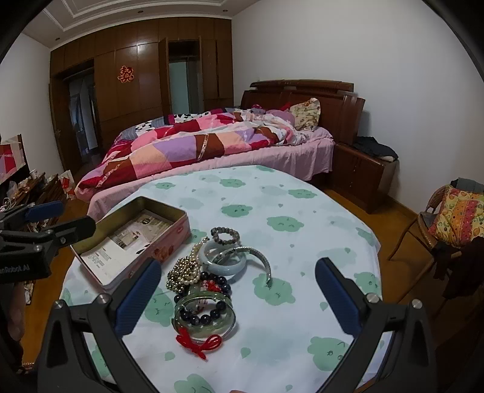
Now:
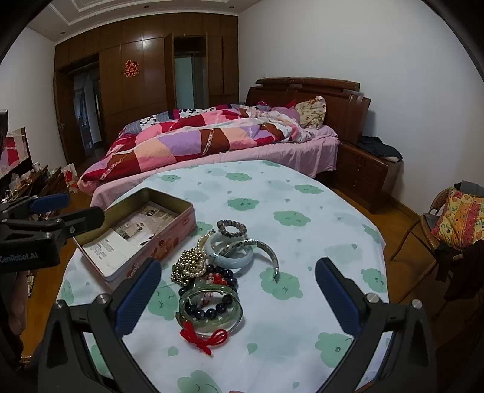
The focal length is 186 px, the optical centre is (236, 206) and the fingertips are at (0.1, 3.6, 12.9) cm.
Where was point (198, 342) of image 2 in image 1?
[193, 347]
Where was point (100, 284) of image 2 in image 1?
[98, 292]
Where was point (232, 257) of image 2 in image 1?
[225, 264]
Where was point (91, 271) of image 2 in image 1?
[89, 279]
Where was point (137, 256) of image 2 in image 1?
[133, 265]
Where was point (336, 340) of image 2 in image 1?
[329, 344]
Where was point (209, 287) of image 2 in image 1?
[203, 294]
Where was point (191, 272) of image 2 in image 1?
[185, 279]
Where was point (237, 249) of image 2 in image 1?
[230, 256]
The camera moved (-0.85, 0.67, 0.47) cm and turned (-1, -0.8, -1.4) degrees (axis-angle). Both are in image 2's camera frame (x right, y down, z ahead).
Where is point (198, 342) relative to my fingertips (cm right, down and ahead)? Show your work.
Same point in image 1: (193, 347)
Lens distortion: too large to triangulate
Depth by eye ≈ 15.3 cm
Right of the camera ≈ -4.0 cm
Down from the camera ≈ 14.2 cm
Offset = (right, down, depth) − fingertips = (-4.0, 14.2, 15.3) − (0.1, 3.6, 12.9) = (-4.1, 10.6, 2.4) cm
If I closed now, would that point be between the fingertips? no
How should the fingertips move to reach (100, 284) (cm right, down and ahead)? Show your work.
Same point in image 1: (98, 292)
Lens distortion: too large to triangulate
Depth by eye ≈ 20.7 cm
Right of the camera ≈ -20.7 cm
Down from the camera ≈ 11.8 cm
Offset = (right, down, depth) − fingertips = (-20.7, 11.8, 20.7) − (0.1, 3.6, 12.9) = (-20.8, 8.2, 7.8) cm
If I closed now, would that point be between the fingertips? no
